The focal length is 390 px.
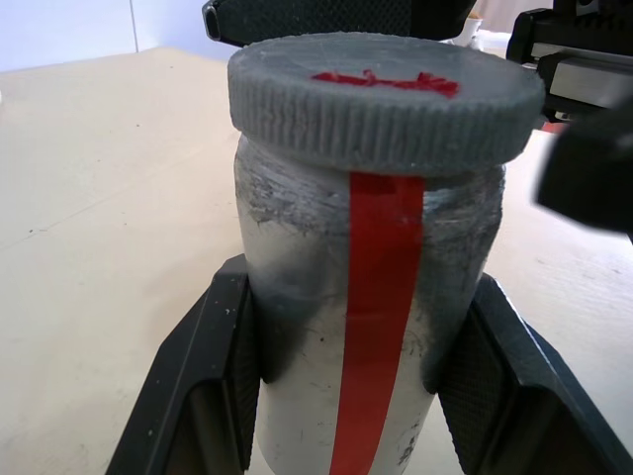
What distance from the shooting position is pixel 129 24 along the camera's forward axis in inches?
25.45

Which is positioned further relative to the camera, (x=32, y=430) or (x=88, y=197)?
(x=88, y=197)

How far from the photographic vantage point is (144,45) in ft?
2.246

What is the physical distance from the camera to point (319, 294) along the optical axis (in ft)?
0.199

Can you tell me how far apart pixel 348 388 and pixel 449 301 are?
0.023 m

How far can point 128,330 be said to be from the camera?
0.633ft

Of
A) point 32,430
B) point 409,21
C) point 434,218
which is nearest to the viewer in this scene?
point 434,218

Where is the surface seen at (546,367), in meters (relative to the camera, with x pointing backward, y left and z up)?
(-0.059, -0.035, -0.020)

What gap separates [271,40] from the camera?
7.1 cm

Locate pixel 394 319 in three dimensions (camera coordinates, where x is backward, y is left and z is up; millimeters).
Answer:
(-61, -12, -12)

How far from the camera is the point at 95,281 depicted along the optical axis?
217 mm

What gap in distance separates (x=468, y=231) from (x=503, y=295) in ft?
0.065

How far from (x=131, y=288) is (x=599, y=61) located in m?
0.224

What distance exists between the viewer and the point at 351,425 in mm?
73

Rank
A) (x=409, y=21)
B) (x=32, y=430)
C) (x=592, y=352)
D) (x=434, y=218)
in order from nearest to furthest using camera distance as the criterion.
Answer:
(x=434, y=218), (x=409, y=21), (x=32, y=430), (x=592, y=352)

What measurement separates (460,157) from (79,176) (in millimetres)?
329

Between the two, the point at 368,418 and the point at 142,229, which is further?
the point at 142,229

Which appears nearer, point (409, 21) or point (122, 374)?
point (409, 21)

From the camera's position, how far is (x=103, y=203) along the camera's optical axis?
0.281m

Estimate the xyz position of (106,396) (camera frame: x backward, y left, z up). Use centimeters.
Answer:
(-16.2, 8.8, -6.6)

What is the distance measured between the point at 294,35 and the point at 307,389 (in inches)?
3.08

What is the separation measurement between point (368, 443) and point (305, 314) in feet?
0.109

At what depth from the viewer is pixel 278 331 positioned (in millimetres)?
69
